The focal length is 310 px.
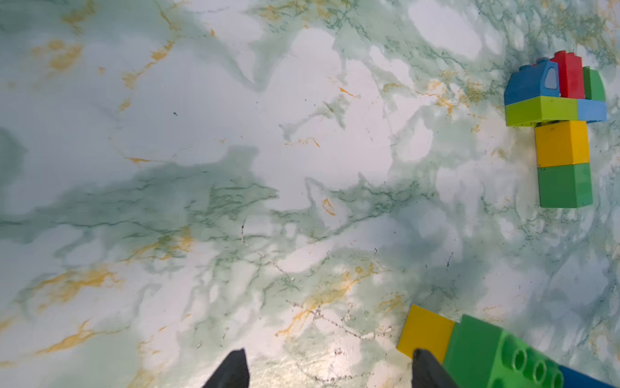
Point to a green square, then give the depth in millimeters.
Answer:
(565, 186), 280 millimeters

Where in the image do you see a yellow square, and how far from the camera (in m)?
(562,143), 0.279 m

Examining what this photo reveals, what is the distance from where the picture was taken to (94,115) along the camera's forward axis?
14.3 centimetres

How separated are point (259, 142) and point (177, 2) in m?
0.077

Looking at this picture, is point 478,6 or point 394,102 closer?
point 394,102

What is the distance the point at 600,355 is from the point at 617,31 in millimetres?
402

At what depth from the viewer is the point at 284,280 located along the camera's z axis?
18.1cm

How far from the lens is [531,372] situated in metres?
0.123

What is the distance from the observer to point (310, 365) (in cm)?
18.6

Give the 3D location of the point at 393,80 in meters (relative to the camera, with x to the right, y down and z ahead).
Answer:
(0.062, -0.077, 0.221)

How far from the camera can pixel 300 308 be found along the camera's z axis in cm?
18.4

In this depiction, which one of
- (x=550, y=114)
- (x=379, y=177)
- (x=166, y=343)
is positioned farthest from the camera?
(x=550, y=114)

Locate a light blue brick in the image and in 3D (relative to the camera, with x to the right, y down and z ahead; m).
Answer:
(591, 110), at (0.281, -0.077, 0.291)

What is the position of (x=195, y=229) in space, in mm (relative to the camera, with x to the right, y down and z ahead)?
(-58, 17, 160)

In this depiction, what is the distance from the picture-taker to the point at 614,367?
1.201 feet

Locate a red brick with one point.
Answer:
(569, 74)

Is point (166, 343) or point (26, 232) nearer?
point (26, 232)

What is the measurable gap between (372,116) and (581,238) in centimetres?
31.3

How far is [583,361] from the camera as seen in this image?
33.2cm

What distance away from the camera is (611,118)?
38.2 cm

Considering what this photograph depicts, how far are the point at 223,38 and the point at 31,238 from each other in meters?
0.125
